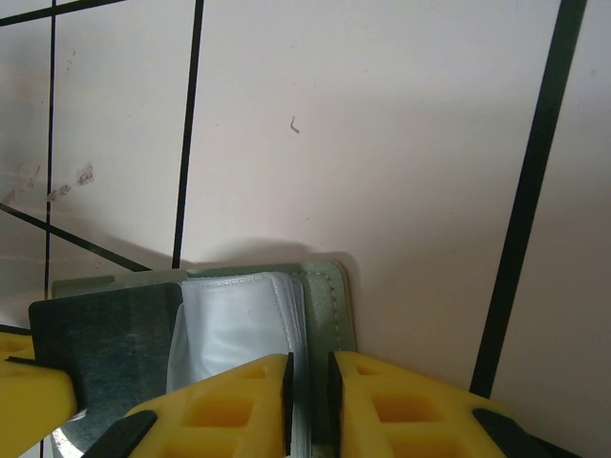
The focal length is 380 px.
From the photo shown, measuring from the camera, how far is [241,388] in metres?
0.071

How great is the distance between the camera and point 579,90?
6.5 cm

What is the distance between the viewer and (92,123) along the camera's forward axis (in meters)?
0.156

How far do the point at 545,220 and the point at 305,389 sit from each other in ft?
0.218

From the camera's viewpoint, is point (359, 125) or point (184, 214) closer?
point (359, 125)

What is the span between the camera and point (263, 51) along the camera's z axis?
10.4 centimetres

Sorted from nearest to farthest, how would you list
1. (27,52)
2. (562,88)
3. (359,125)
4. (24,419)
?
(562,88) → (359,125) → (24,419) → (27,52)

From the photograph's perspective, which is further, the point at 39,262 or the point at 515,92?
the point at 39,262

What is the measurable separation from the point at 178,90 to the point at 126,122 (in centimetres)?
3.2

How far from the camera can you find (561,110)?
6.7 centimetres

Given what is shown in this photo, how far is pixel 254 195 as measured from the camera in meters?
0.109

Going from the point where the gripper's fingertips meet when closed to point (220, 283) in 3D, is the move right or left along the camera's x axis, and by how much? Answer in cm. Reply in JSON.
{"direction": "left", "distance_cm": 2.6}

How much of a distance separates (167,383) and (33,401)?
0.132ft

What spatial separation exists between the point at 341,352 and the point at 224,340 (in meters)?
0.040

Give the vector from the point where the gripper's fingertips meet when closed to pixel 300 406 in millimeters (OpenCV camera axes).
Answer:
(-3, 10, 2)

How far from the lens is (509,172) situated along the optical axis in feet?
0.237

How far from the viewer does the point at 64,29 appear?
0.165m

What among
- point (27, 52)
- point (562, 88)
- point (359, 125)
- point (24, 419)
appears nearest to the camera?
point (562, 88)

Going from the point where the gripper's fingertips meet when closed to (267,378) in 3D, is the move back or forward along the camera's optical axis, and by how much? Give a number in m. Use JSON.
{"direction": "back", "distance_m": 0.018}

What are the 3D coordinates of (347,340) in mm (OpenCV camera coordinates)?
(11, 26, 93)

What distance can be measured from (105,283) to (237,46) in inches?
4.28

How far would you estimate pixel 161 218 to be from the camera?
0.134 metres

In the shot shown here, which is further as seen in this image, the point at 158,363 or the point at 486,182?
the point at 158,363

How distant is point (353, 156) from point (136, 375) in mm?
99

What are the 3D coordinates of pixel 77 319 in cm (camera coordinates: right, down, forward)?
(-7.6, 2.9, 12.6)

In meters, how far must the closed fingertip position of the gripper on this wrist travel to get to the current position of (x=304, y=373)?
0.003

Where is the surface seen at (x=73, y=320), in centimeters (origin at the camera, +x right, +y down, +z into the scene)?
(-7.8, 2.9, 12.6)
